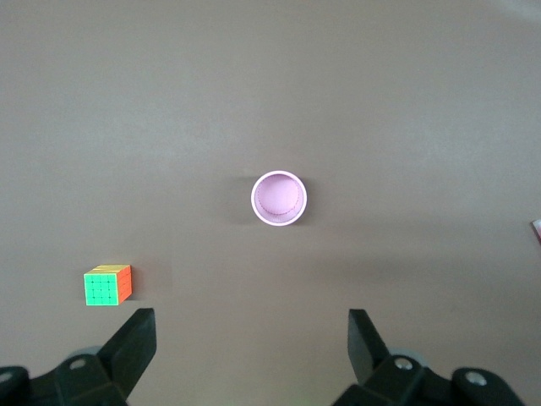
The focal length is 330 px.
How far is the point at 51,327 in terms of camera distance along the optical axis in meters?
0.655

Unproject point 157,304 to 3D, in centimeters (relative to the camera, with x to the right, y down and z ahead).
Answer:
(-22.9, 19.4, 65.0)

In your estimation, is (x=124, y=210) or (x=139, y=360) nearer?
(x=139, y=360)

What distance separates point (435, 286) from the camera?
645 millimetres

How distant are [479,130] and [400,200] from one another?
0.198 metres

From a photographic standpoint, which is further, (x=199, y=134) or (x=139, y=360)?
(x=199, y=134)

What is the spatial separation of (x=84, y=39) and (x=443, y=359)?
92.8 cm

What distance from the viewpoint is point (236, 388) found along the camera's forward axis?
2.192 feet

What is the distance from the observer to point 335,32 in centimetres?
59.3

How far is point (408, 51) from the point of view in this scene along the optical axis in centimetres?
59.7

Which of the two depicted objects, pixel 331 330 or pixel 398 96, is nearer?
pixel 398 96

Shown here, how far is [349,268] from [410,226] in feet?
0.470

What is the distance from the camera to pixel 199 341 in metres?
0.658

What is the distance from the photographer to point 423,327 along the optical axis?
25.74 inches

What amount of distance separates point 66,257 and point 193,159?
318 millimetres

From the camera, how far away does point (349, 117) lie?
0.611 m

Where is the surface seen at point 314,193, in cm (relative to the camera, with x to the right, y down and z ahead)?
(7.9, -2.5, 62.6)

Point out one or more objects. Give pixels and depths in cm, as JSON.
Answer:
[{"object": "pink cup", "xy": [279, 198], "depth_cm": 61.7}]
